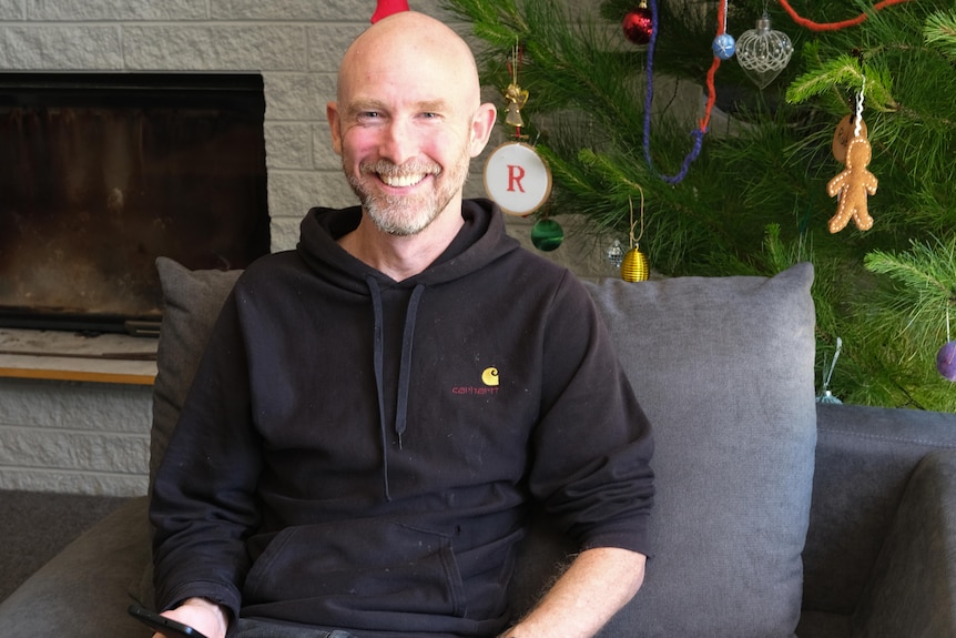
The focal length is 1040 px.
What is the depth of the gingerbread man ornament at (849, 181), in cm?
132.3
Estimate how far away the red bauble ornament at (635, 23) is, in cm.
159.6
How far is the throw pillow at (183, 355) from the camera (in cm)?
140.4
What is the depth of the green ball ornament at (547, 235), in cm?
181.8
